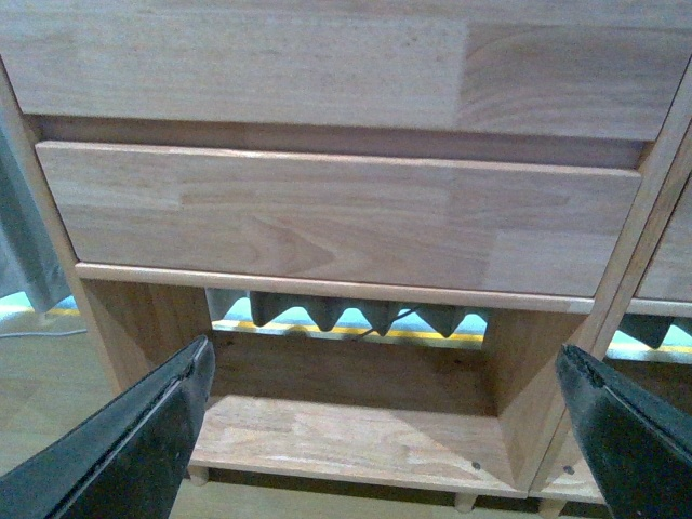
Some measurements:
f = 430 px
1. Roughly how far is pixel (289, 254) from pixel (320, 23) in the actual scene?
21.2 centimeters
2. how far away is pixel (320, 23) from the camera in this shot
32.8 centimeters
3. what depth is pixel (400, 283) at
44.8 centimeters
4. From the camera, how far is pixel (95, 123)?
40.7 centimeters
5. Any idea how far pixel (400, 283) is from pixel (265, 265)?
14.2 centimeters
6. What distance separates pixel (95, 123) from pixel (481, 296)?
41.6 centimeters
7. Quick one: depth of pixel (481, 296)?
44.6 centimeters
